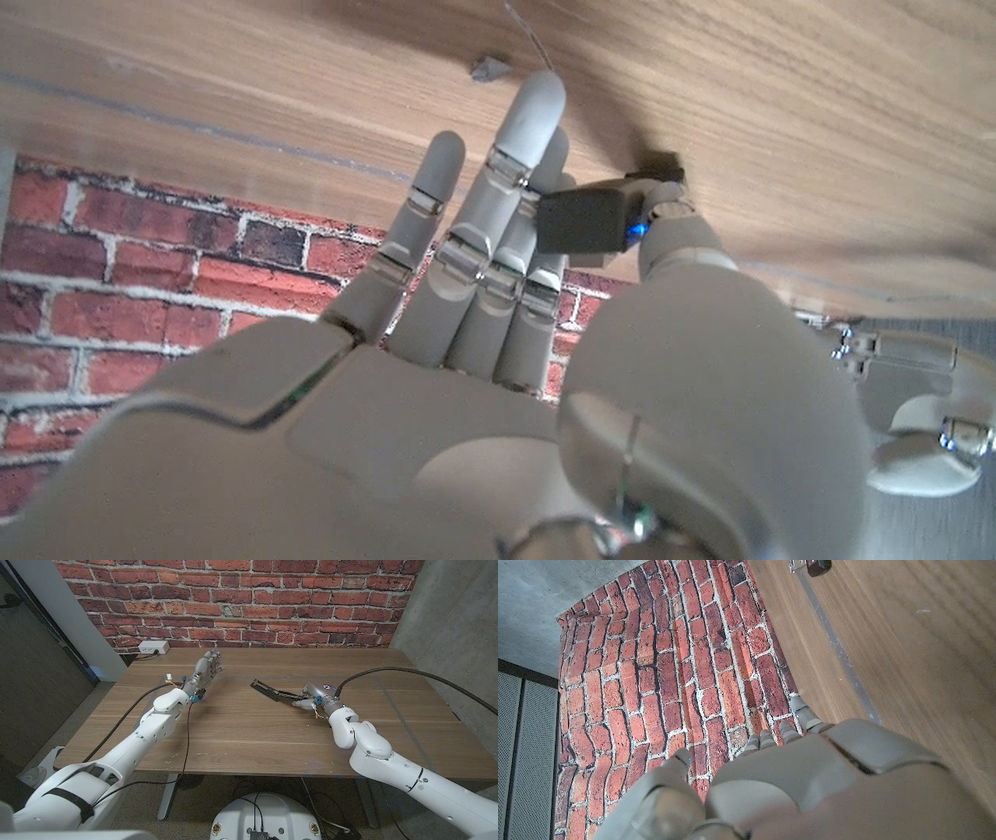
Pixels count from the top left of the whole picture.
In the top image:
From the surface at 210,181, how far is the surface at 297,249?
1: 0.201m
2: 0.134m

2

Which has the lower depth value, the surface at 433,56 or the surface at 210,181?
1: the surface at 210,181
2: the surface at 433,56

2

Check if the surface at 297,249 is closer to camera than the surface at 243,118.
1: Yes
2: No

2

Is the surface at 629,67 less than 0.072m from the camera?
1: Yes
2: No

2

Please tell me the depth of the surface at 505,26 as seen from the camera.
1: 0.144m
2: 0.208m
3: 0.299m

1

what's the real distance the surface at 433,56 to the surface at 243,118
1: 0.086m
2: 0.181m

2

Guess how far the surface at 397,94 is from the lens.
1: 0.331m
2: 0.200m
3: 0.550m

2

